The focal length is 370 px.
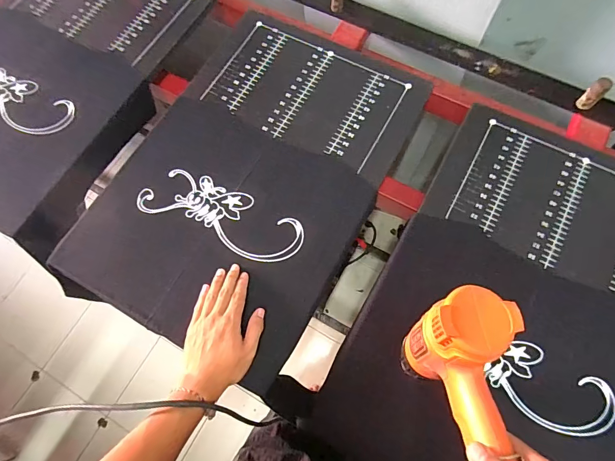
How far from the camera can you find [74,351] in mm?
1408

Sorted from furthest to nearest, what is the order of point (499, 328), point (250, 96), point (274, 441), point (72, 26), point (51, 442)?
point (51, 442) > point (72, 26) > point (250, 96) > point (274, 441) > point (499, 328)

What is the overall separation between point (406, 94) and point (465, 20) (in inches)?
6.67

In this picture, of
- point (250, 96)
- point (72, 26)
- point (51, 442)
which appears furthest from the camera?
point (51, 442)

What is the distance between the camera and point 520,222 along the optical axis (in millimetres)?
586

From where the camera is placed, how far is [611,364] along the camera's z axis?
0.518 metres

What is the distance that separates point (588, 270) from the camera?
556mm

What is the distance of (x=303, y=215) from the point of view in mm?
596

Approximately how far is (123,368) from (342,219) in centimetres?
122.6

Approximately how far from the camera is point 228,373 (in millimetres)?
486

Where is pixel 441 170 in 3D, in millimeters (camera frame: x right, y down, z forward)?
(222, -99, 615)

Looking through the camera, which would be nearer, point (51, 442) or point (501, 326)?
point (501, 326)

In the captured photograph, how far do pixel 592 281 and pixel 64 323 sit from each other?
6.537 feet

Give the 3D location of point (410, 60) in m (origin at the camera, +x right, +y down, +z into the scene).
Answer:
(0.225, -0.371, 0.807)

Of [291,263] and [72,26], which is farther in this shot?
[72,26]

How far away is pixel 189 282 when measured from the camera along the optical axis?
56.1 centimetres

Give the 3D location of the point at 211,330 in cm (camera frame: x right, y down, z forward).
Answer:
(-12.9, 13.6, 49.9)

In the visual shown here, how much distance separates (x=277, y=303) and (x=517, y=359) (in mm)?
347

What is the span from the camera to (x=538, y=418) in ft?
1.607

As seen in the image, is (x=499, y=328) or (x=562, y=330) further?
(x=562, y=330)

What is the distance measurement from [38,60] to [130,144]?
0.235 meters

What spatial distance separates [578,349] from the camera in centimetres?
52.5

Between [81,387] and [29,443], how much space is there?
0.810 feet
